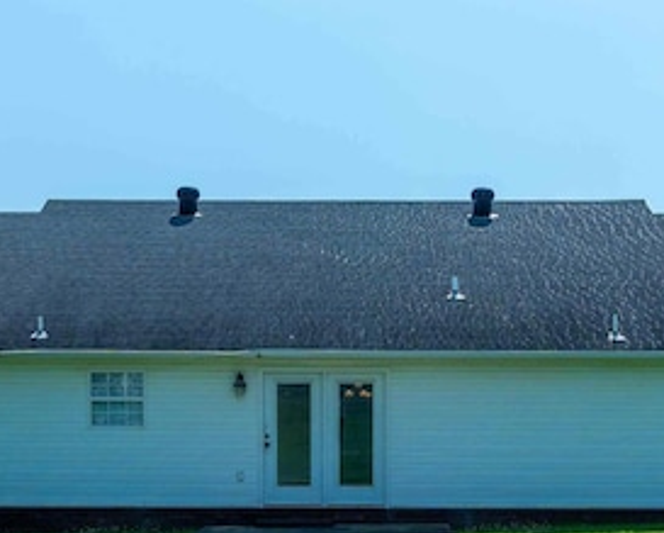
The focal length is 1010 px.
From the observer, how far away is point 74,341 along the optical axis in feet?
48.6

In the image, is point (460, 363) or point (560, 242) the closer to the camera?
point (460, 363)

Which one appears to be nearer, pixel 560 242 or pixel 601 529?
pixel 601 529

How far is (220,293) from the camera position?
16244 millimetres

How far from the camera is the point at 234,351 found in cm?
1454

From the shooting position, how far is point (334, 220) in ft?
63.1

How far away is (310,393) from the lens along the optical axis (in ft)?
49.0

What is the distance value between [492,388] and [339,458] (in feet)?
8.19

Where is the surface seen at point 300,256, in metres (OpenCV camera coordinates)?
(-0.56, -0.14, 17.72)

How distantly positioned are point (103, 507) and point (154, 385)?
76.9 inches

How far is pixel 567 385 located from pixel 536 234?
14.8 feet

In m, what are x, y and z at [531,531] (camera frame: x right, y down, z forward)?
(2.75, 3.66, 13.77)

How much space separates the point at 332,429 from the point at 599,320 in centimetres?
442

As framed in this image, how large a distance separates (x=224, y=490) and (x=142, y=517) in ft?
4.22

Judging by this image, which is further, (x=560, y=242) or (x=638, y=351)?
(x=560, y=242)

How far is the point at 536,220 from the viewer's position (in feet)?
64.1

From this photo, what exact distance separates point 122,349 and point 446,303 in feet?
16.7

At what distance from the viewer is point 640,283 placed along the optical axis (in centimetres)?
1698

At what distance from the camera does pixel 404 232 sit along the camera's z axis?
18872 millimetres

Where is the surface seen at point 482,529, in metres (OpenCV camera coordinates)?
(2.17, 3.78, 14.34)

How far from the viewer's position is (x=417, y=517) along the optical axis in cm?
1466
